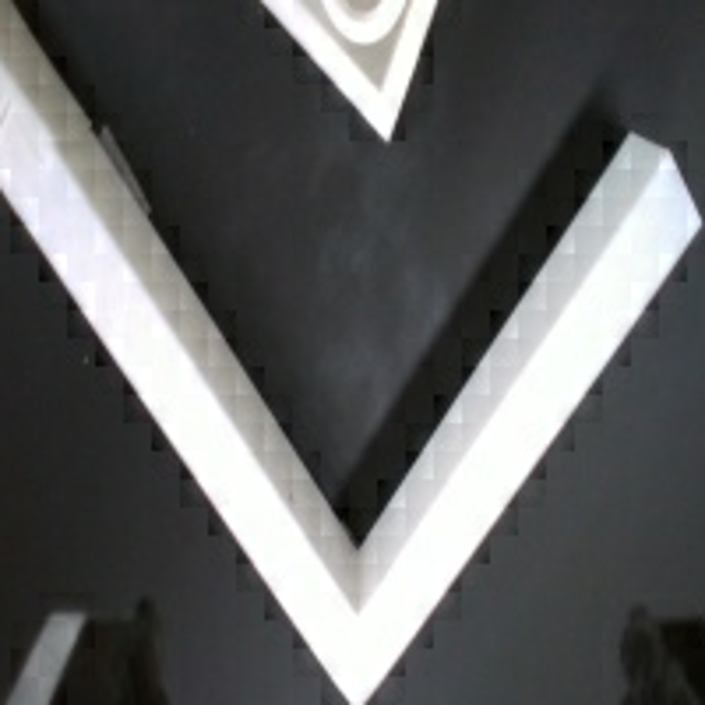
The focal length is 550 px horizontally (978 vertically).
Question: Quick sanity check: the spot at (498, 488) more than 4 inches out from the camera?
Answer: Yes.

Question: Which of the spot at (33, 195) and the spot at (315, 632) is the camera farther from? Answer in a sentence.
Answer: It would be the spot at (315, 632).

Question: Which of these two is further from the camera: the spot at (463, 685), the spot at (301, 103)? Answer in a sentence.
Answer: The spot at (463, 685) is more distant.

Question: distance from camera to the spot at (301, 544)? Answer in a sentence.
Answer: Its depth is about 8.7 inches.

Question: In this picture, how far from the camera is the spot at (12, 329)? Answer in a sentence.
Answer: It's about 9.3 inches away.

